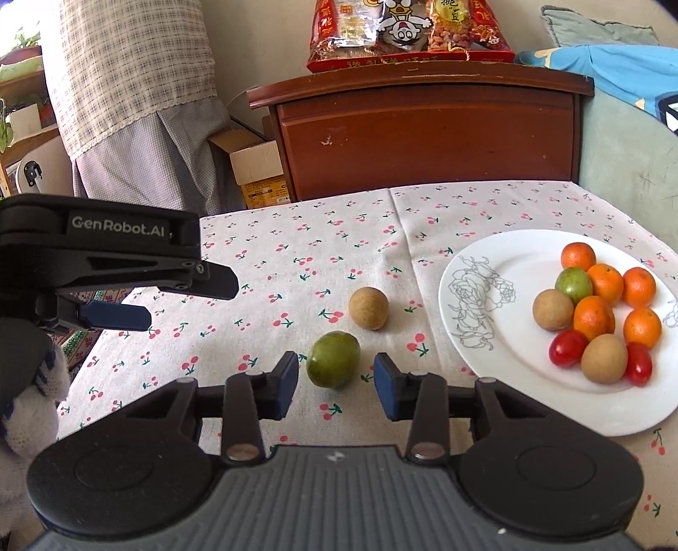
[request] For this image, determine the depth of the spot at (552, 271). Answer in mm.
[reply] 210 mm
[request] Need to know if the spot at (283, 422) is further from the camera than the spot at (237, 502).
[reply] yes
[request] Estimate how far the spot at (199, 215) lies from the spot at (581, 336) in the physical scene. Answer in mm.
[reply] 605 mm
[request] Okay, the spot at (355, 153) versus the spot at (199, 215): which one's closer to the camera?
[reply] the spot at (355, 153)
